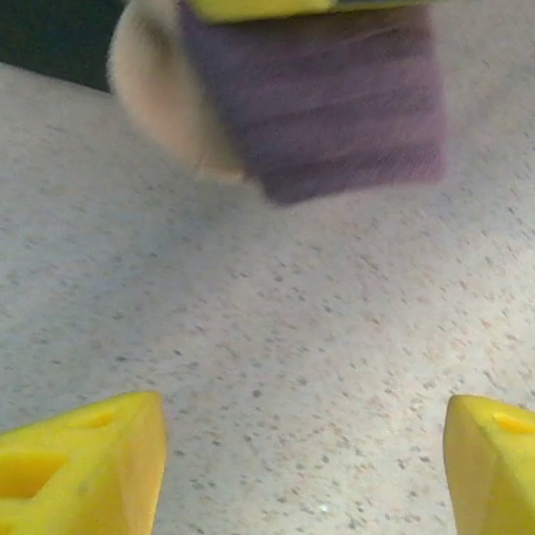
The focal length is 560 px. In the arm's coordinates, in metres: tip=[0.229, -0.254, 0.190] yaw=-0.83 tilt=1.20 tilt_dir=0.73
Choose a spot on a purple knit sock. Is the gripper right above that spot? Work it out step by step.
Purple knit sock: at (328, 99)
Spot straight below the gripper: below the picture
Gap right in the picture ≈ 0.005 m
Gap up in the picture ≈ 0.075 m
Picture right, in the arm's axes = (cos(yaw), sin(yaw)) = (cos(-0.83), sin(-0.83)) = (0.675, -0.738)
Picture up, in the arm's axes = (-sin(yaw), cos(yaw)) = (0.738, 0.675)
Move = gap right × picture right + gap up × picture up = 0.005 × (0.675, -0.738) + 0.075 × (0.738, 0.675) = (0.059, 0.047) m
Target = tip + move = (0.229, -0.254) + (0.059, 0.047) = (0.288, -0.207) m
Length of the move = √(0.059² + 0.047²) = 0.075 m
Lined up (within 0.02 m)? 0.075 ≥ 0.02, so no
